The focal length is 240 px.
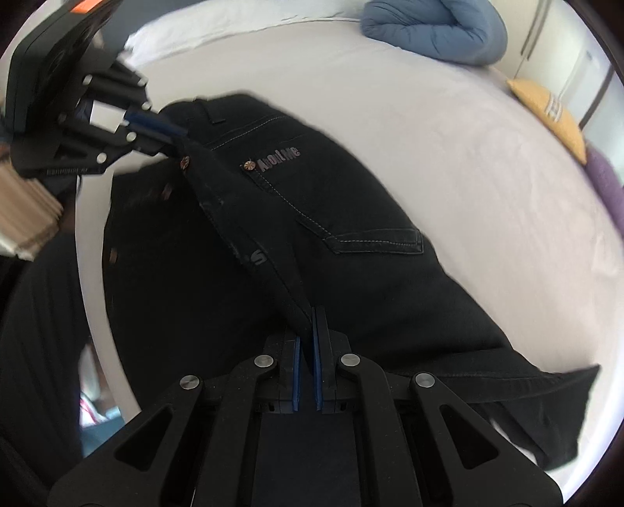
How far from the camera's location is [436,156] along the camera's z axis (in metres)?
0.24

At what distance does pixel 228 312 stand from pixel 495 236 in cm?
26.7

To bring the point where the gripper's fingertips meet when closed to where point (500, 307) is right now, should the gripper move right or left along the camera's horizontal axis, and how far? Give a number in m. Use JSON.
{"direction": "right", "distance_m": 0.182}

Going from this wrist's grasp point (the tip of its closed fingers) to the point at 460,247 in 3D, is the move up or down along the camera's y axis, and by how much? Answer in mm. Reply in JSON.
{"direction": "up", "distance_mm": 45}

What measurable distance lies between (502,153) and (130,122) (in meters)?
0.47

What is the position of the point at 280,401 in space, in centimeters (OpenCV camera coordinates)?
(-0.9, 4.2, 6.0)

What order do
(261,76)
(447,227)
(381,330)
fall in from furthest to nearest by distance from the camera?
(261,76)
(447,227)
(381,330)

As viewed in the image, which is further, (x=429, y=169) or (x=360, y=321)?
(x=429, y=169)

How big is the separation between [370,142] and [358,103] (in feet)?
0.30

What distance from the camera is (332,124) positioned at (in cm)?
24.8

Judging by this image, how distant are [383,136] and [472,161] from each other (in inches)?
5.27

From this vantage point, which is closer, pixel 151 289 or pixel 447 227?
pixel 151 289

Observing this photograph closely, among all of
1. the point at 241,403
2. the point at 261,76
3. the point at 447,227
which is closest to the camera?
the point at 241,403

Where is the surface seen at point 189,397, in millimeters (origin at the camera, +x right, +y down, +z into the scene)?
(-33, 38, 51)

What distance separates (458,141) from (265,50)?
1.353ft

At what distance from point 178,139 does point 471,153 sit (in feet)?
1.13

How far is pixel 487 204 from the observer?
223 millimetres

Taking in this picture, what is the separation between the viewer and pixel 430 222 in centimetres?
20.3

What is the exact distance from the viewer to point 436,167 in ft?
0.77

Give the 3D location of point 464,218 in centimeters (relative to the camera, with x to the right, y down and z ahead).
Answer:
(15.9, -3.9, 21.0)

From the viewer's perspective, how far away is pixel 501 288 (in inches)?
7.20

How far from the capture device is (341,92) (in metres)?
0.28

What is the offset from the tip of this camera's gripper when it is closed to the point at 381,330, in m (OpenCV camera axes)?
(0.038, 0.004, -0.003)

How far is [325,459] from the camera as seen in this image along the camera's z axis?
102 millimetres

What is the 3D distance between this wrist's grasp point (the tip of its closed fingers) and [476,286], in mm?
159

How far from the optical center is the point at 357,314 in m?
0.13

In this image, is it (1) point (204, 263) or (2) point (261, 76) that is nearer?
(1) point (204, 263)
